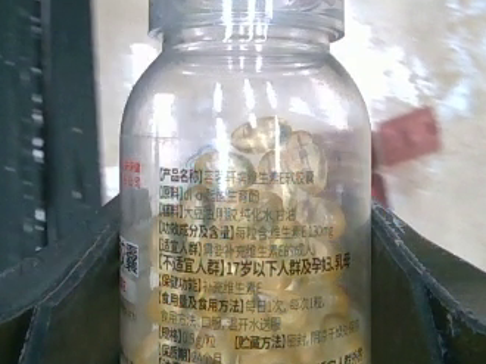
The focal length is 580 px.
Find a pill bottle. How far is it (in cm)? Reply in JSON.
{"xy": [246, 151], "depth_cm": 9.8}
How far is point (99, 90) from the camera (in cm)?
40.2
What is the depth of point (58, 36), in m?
0.416
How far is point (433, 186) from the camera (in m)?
0.366
